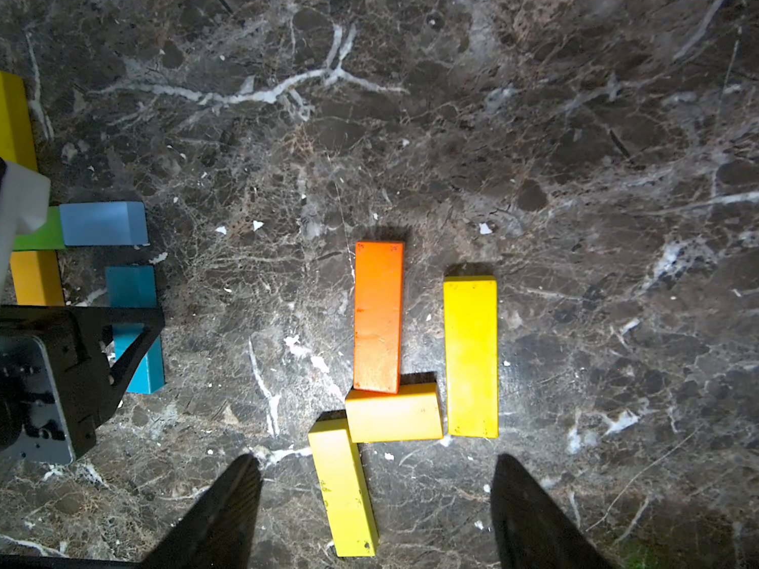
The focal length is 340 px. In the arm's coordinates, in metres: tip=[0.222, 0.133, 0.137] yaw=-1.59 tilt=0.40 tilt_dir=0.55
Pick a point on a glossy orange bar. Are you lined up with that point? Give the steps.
Glossy orange bar: pixel (378, 316)
Where the gripper would land: (419, 328)
Gap right in the picture ≈ -0.023 m
Gap up in the picture ≈ 0.010 m
Picture right, in the arm's axes = (cos(yaw), sin(yaw)) = (cos(-1.59), sin(-1.59)) = (-0.019, -1.000)
Picture up, in the arm's axes = (-sin(yaw), cos(yaw)) = (1.000, -0.019)
Move = gap right · picture right + gap up · picture up = -0.023 · (-0.019, -1.000) + 0.010 · (1.000, -0.019) = (0.010, 0.023) m
Goal = tip + move = (0.222, 0.133) + (0.010, 0.023) = (0.232, 0.156) m
Length of the move = √(0.010² + 0.023²) = 0.025 m
Lined up (within 0.02 m)? 0.025 ≥ 0.02, so no
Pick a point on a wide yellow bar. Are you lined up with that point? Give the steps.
Wide yellow bar: pixel (472, 354)
Where the gripper would land: (419, 328)
Gap right in the picture ≈ 0.033 m
Gap up in the picture ≈ -0.008 m
Picture right, in the arm's axes = (cos(yaw), sin(yaw)) = (cos(-1.59), sin(-1.59)) = (-0.019, -1.000)
Picture up, in the arm's axes = (-sin(yaw), cos(yaw)) = (1.000, -0.019)
Move = gap right · picture right + gap up · picture up = 0.033 · (-0.019, -1.000) + (-0.008) · (1.000, -0.019) = (-0.009, -0.033) m
Goal = tip + move = (0.222, 0.133) + (-0.009, -0.033) = (0.213, 0.100) m
Length of the move = √((-0.009)² + (-0.033)²) = 0.034 m
Lined up (within 0.02 m)? 0.034 ≥ 0.02, so no
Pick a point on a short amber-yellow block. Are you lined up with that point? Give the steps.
Short amber-yellow block: pixel (393, 413)
Where the gripper would land: (419, 328)
Gap right in the picture ≈ -0.013 m
Gap up in the picture ≈ -0.049 m
Picture right, in the arm's axes = (cos(yaw), sin(yaw)) = (cos(-1.59), sin(-1.59)) = (-0.019, -1.000)
Picture up, in the arm's axes = (-sin(yaw), cos(yaw)) = (1.000, -0.019)
Move = gap right · picture right + gap up · picture up = -0.013 · (-0.019, -1.000) + (-0.049) · (1.000, -0.019) = (-0.049, 0.014) m
Goal = tip + move = (0.222, 0.133) + (-0.049, 0.014) = (0.173, 0.147) m
Length of the move = √((-0.049)² + 0.014²) = 0.051 m
Lined up (within 0.02 m)? 0.051 ≥ 0.02, so no
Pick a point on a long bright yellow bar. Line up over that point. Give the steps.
Long bright yellow bar: pixel (342, 486)
Where the gripper would land: (419, 328)
Gap right in the picture ≈ -0.047 m
Gap up in the picture ≈ -0.104 m
Picture right, in the arm's axes = (cos(yaw), sin(yaw)) = (cos(-1.59), sin(-1.59)) = (-0.019, -1.000)
Picture up, in the arm's axes = (-sin(yaw), cos(yaw)) = (1.000, -0.019)
Move = gap right · picture right + gap up · picture up = -0.047 · (-0.019, -1.000) + (-0.104) · (1.000, -0.019) = (-0.103, 0.049) m
Goal = tip + move = (0.222, 0.133) + (-0.103, 0.049) = (0.119, 0.182) m
Length of the move = √((-0.103)² + 0.049²) = 0.114 m
Lined up to begin with (within 0.02 m)? 0.114 ≥ 0.02, so no
